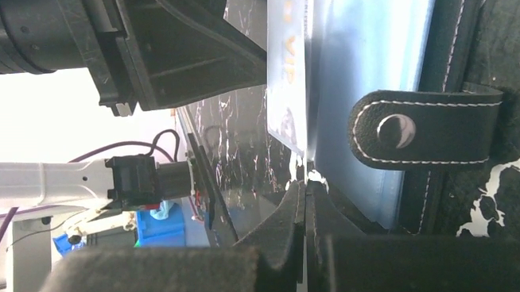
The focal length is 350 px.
Guess the length of the strap. A rough figure will do.

4 cm.

Estimate the strap's real width, not how big it looks in the image. A rough figure will do.

2 cm.

